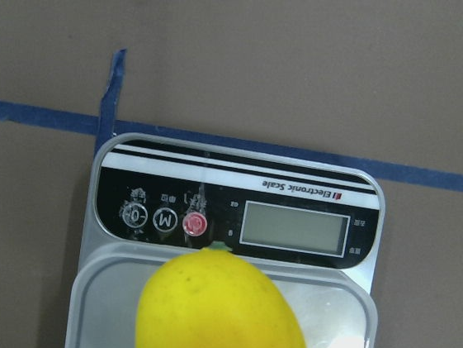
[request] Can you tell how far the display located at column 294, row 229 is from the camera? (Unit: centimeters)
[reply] 19.7 centimeters
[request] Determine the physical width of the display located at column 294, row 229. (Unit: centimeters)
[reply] 2.1 centimeters
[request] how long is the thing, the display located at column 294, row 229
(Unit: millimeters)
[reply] 55 millimeters
